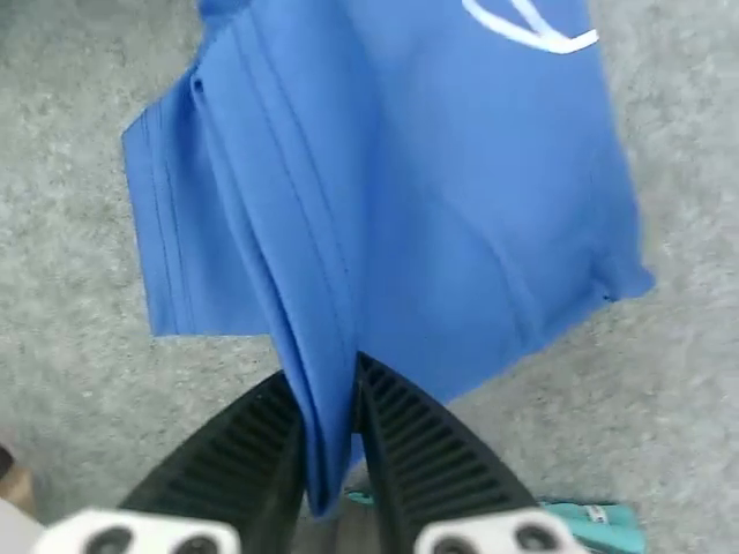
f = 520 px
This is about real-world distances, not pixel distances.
From the point at 667,95 to the point at 513,225 it is 3.9 in.
The point at 8,420 is at a depth of 9.2 in.
In camera coordinates, the point at 110,381 has a depth of 9.4 in.
The straight-line distance between the point at 8,420 and the point at 373,335 is 6.6 in.
The point at 667,95 has a depth from the camera of 9.8 in.
From the point at 135,191 to the point at 612,98 it is 8.4 in.
The estimated depth of the point at 373,335 from the camera is 9.0 in.
